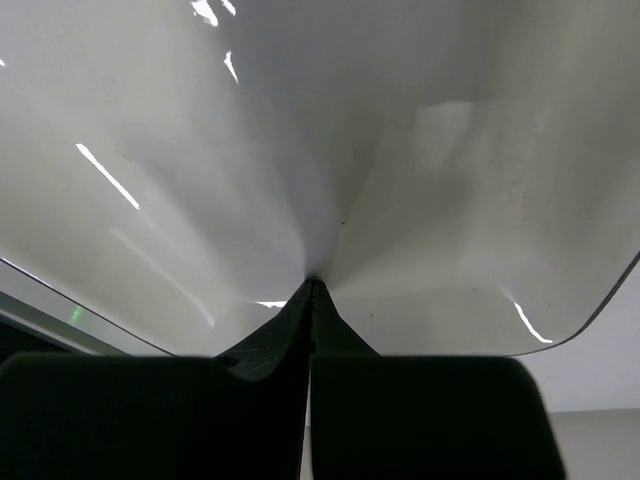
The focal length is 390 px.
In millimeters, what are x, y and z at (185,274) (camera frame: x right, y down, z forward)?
(-56, 15, 153)

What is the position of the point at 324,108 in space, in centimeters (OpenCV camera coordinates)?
(-0.1, -3.0, 9.1)

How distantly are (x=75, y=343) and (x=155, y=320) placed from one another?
7.4 cm

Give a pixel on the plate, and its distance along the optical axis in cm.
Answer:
(420, 150), 10.0 cm

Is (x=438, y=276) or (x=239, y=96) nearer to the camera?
(x=239, y=96)

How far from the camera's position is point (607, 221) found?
12.5 cm

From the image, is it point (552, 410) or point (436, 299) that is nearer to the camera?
point (436, 299)

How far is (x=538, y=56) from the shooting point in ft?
0.26

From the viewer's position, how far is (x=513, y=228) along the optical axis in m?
0.12

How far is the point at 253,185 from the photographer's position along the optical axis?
0.11 meters

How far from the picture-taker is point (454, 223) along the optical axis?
0.12 meters

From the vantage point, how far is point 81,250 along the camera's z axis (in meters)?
0.14

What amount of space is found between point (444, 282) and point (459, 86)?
0.280 feet

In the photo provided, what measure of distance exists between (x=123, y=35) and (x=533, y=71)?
0.09 m

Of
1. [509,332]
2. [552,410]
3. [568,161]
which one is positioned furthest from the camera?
[552,410]

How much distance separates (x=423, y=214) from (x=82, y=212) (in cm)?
10.7

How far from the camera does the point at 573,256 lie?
0.463 ft

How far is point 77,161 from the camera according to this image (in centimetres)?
10.6
